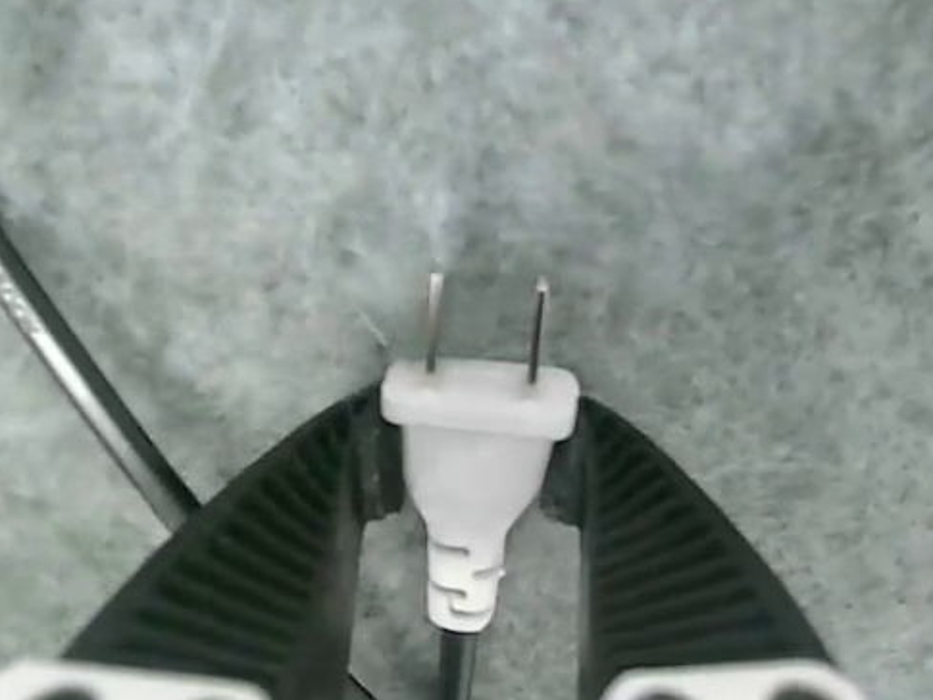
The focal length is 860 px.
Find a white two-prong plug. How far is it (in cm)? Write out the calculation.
Position in the image: (483, 422)
Edge pixels: (381, 406), (543, 476)
Size in the image = √((543 - 381)² + (476 - 406)²) = 176 px
Real size ≈ 2.5 cm
Depth = focal length · real size / size in the image = 860 · 2.5 / 176 = 12.2 cm
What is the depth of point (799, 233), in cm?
12.2
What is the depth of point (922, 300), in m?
0.126
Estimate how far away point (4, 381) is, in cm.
12.5
